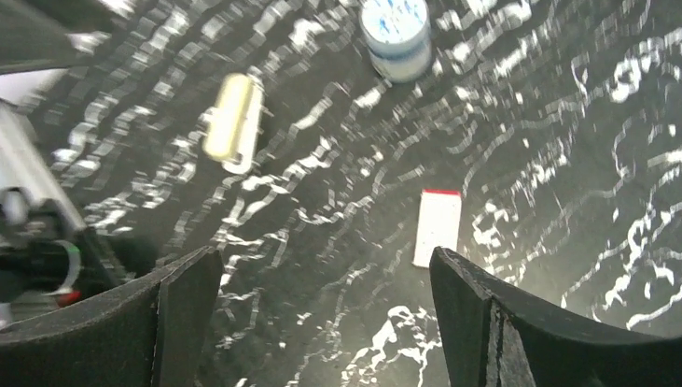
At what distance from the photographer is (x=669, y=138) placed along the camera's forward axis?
1.202 ft

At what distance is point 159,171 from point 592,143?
0.478 meters

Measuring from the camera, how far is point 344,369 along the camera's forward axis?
1.265 ft

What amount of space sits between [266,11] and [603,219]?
445 mm

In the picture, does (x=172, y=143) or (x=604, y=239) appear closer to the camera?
(x=604, y=239)

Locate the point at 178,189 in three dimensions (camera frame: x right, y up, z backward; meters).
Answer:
(-0.194, 0.005, -0.484)

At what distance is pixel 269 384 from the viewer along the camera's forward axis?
40.0cm

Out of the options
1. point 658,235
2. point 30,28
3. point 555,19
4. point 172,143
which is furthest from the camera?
point 172,143

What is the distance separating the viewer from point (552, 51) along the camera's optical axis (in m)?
0.414

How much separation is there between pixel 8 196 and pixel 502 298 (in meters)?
0.570

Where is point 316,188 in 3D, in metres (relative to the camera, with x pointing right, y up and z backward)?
(-0.026, 0.005, -0.440)

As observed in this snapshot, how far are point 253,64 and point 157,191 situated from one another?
193 millimetres

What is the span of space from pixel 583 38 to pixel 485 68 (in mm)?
99

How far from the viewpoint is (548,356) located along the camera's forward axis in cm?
6.5

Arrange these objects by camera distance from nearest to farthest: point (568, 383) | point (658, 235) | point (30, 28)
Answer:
1. point (568, 383)
2. point (30, 28)
3. point (658, 235)

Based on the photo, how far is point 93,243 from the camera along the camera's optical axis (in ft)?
1.618

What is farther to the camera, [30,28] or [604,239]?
[604,239]

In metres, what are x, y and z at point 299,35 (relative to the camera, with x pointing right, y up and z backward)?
(-0.050, 0.191, -0.496)

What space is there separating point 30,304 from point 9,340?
21.02 inches

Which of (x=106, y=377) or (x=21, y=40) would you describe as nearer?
(x=106, y=377)

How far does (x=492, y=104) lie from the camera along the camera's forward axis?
0.416 metres

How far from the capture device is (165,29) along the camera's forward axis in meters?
0.552

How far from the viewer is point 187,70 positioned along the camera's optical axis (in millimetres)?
525
